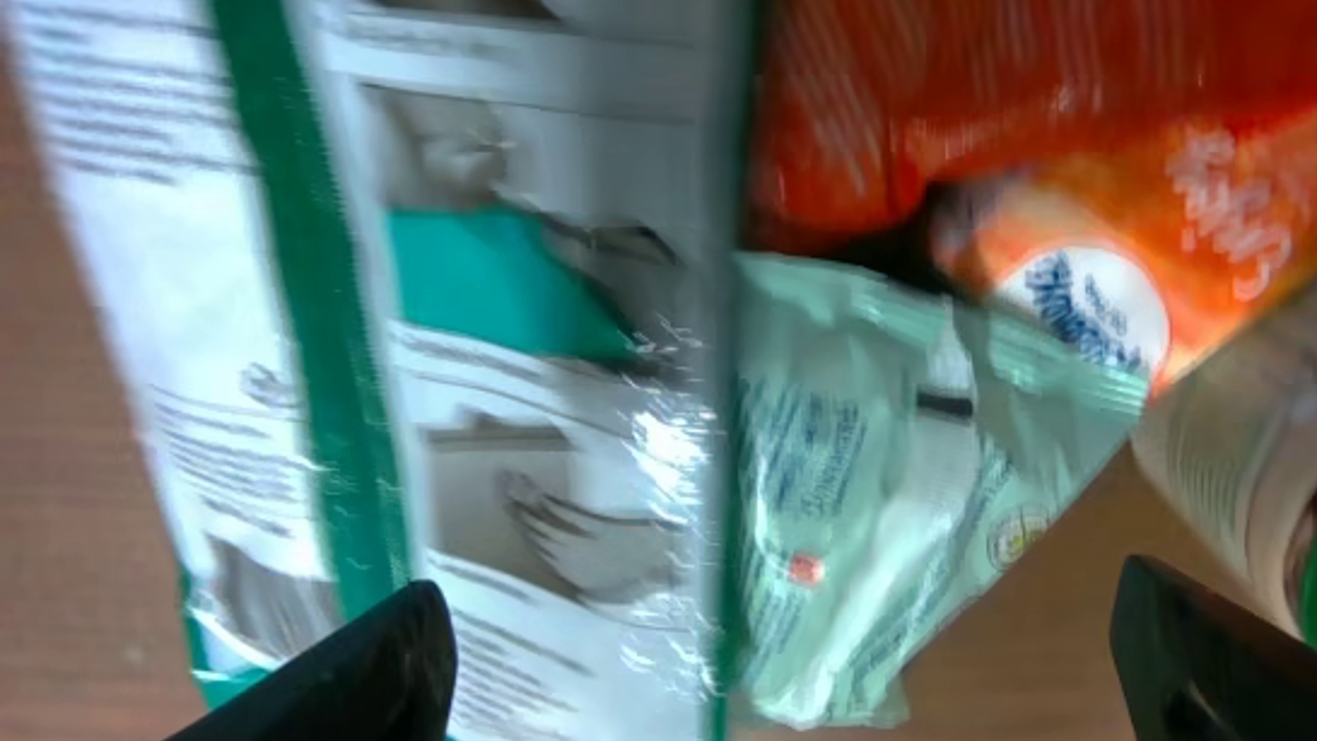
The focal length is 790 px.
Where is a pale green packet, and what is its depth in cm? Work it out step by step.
Location: (934, 426)
Edges: (744, 491), (1074, 498)
Size in pixels = sqrt((1074 - 744)^2 + (498 - 491)^2) = 330 px
True size: about 6.0 cm
Depth = focal length * true size / size in pixels = 790 * 6.0 / 330 = 14.4 cm
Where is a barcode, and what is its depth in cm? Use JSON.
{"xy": [276, 607], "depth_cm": 16.9}
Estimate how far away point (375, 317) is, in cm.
13.1
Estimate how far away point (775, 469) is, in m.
0.132
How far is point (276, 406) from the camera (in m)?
0.145
